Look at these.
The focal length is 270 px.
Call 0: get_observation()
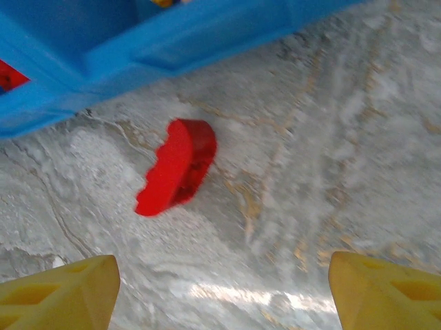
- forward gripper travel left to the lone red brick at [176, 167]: 6.2 cm
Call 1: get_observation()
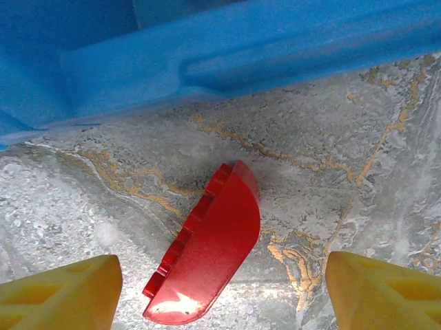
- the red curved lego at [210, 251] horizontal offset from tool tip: Left by 0.5 cm
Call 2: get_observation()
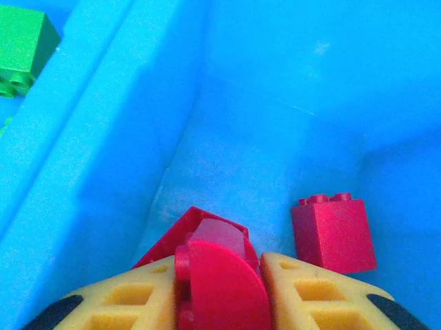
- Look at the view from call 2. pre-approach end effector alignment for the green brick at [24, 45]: Left by 10.6 cm, up by 6.9 cm
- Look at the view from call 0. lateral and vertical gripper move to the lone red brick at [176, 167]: Left by 2.5 cm, up by 0.9 cm
